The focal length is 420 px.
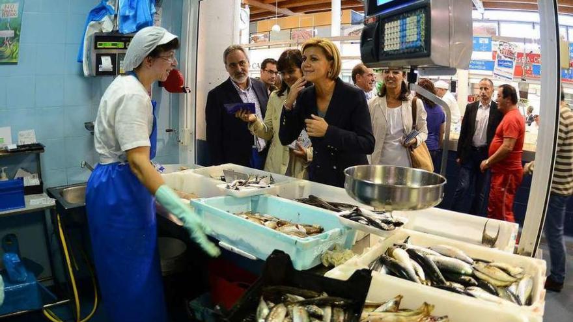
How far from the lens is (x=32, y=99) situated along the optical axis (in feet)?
12.2

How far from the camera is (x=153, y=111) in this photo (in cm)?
243

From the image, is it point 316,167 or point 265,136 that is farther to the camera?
point 265,136

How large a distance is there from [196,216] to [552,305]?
336 centimetres

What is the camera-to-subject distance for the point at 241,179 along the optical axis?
284cm

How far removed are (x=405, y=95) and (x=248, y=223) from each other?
2411 mm

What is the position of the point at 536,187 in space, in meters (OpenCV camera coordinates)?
(1.07, 0.11, 1.81)

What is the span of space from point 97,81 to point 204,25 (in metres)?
1.29

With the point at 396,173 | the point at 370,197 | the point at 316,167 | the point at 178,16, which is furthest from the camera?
the point at 178,16

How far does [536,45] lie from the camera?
645cm

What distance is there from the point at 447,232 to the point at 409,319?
39.2 inches

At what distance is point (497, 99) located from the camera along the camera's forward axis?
532cm

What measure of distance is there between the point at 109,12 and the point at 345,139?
104 inches

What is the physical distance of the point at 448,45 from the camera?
1.82 metres

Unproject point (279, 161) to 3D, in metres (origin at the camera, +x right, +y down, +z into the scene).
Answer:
(-0.06, 0.00, 3.54)

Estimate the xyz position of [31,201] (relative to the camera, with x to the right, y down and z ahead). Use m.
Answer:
(-2.08, 0.33, 3.43)

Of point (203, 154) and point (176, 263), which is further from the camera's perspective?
point (203, 154)

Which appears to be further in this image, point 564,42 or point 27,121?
point 27,121

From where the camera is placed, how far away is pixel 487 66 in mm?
6973

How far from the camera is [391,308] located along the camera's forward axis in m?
1.47

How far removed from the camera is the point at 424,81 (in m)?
5.33

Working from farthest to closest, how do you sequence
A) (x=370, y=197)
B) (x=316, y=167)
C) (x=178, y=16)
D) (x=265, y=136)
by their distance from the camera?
(x=178, y=16) → (x=265, y=136) → (x=316, y=167) → (x=370, y=197)

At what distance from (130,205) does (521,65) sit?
20.7 ft
